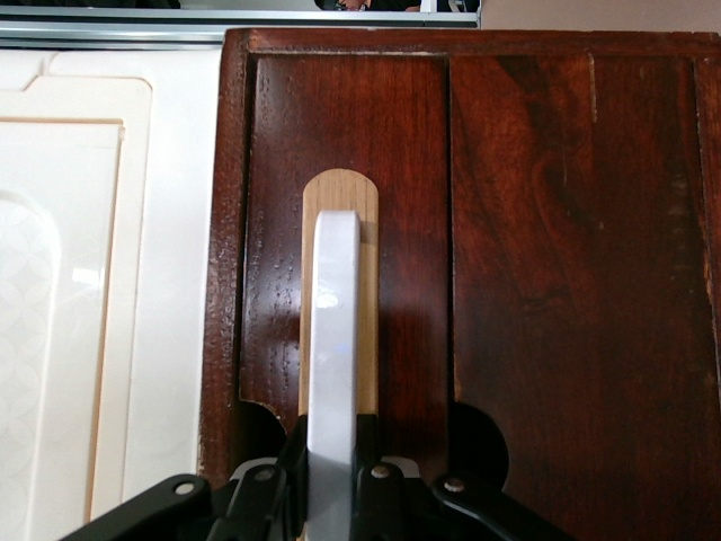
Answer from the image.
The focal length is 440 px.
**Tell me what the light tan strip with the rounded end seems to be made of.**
It seems to be made of wood.

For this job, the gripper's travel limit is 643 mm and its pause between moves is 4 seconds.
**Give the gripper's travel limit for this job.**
The gripper's travel limit is 643 mm.

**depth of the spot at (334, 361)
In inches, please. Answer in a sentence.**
The spot at (334, 361) has a depth from the camera of 5.4 in.

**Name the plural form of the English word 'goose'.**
Geese

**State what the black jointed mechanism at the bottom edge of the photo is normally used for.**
It is normally used for gripping and holding objects.

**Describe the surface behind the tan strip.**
It is a dark reddish-brown, glossy wood-grain surface made of panels.

